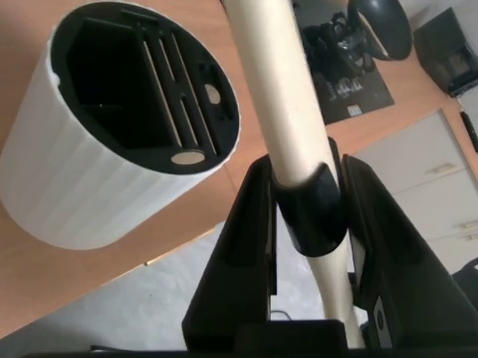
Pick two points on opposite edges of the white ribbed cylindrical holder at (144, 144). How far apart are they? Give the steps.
Physical span ≈ 12.9 cm
Edge pixels: (25, 97), (212, 172)
Apparent span = √((212 − 25)² + (172 − 97)²) = 201 px
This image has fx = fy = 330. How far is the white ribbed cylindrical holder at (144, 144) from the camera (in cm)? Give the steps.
Distance = focal length × physical span / apparent span = 330 × 12.9 / 201 = 21.2 cm
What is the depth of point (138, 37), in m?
0.226
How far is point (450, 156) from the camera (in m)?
1.541
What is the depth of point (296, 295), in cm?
167.4
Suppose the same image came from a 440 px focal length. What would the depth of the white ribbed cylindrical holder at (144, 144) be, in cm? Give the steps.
Distance = focal length × physical span / apparent span = 440 × 12.9 / 201 = 28.2 cm
